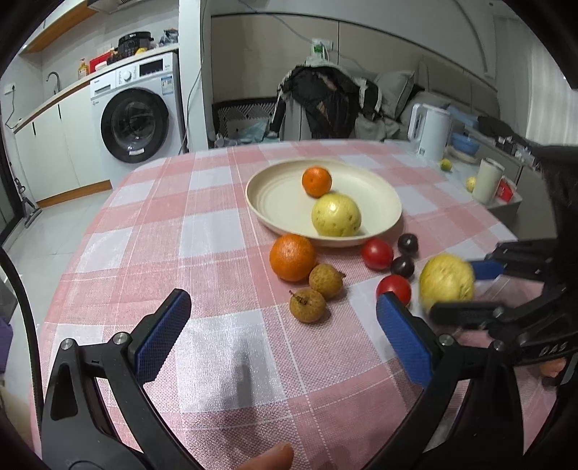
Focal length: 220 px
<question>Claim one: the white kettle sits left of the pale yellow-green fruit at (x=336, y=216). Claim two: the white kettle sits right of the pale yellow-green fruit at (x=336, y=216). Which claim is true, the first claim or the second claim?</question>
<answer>the second claim</answer>
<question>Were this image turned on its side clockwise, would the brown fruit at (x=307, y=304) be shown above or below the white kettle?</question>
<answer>above</answer>
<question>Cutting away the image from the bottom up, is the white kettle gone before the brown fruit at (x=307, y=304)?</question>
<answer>no</answer>
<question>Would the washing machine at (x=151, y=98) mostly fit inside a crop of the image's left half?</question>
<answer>yes</answer>
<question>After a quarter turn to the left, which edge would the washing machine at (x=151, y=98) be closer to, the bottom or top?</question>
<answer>bottom</answer>
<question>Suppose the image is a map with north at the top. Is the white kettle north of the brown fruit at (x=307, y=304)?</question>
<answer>yes</answer>
